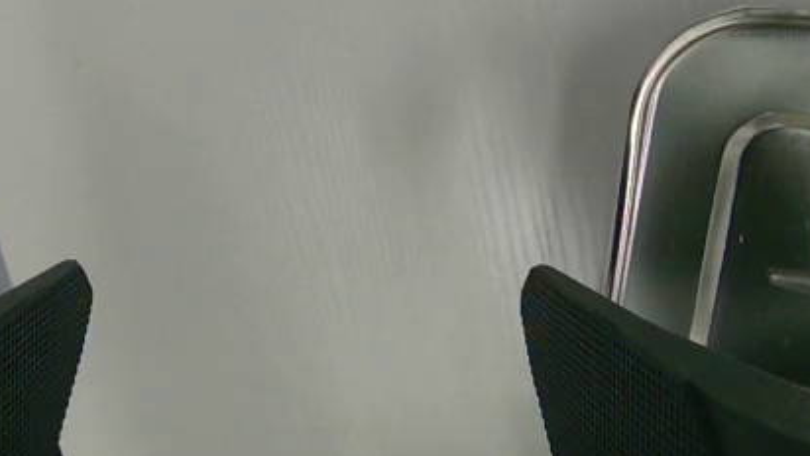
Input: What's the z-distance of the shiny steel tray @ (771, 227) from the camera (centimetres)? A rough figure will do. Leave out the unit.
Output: 24
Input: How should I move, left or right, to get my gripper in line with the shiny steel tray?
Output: right
